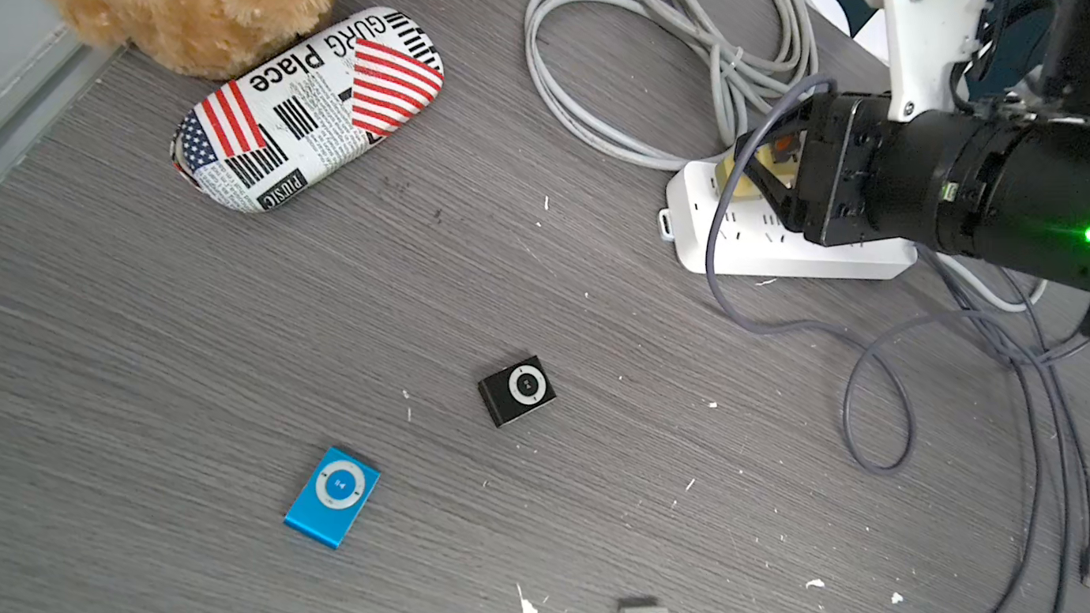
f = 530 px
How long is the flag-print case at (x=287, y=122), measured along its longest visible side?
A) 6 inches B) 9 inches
A) 6 inches
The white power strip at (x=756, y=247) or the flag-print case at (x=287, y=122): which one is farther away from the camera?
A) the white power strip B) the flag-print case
A) the white power strip
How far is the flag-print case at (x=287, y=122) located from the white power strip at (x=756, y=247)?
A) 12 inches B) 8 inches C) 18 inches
A) 12 inches
